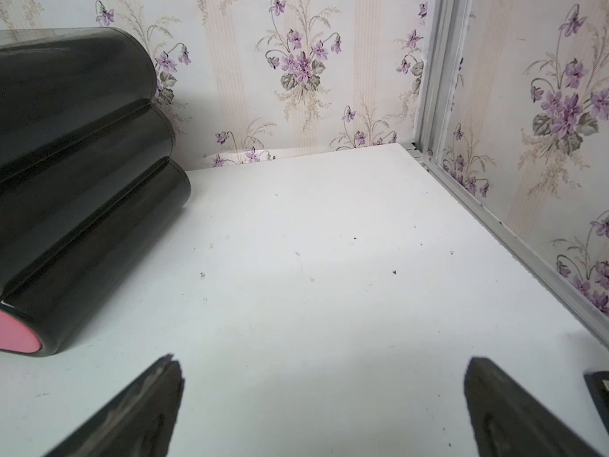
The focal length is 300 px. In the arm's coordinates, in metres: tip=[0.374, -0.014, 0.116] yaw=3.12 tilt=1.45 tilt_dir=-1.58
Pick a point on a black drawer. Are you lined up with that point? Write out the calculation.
Black drawer: at (28, 147)
Going straight down, the gripper lands: below the image
Offset right in the image ~ -0.185 m
Offset up in the image ~ 0.122 m
Image right, in the arm's axes = (cos(yaw), sin(yaw)) = (cos(3.12), sin(3.12)) = (-1.000, 0.022)
Image up, in the arm's axes = (-sin(yaw), cos(yaw)) = (-0.022, -1.000)
Move = offset right * image right + offset up * image up = -0.185 * (-1.000, 0.022) + 0.122 * (-0.022, -1.000) = (0.182, -0.126) m
Goal = tip + move = (0.374, -0.014) + (0.182, -0.126) = (0.556, -0.140) m
Length of the move = sqrt(0.182**2 + (-0.126)**2) = 0.221 m
Lined up (within 0.02 m)? 0.221 >= 0.02, so no
